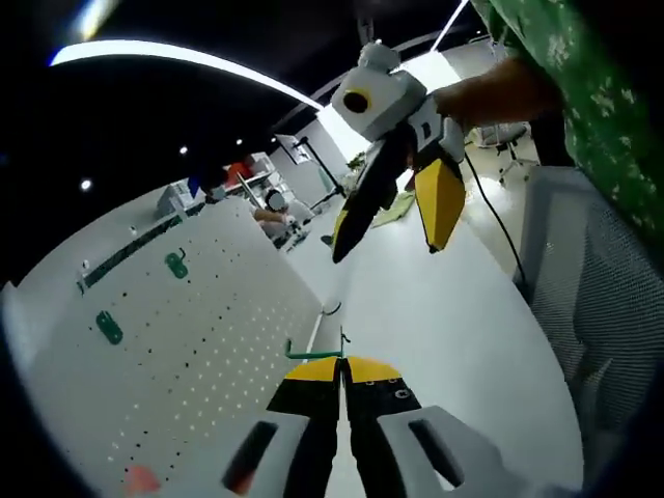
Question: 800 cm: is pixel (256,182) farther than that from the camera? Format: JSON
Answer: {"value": false}

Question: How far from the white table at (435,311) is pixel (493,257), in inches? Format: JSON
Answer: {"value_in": 6.2}

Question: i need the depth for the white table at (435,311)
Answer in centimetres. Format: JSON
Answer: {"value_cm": 34.3}

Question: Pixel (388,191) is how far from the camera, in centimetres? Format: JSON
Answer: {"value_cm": 20.1}

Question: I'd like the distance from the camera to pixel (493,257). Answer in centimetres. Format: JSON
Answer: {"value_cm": 34.1}

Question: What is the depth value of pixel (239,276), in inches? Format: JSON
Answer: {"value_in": 15.2}

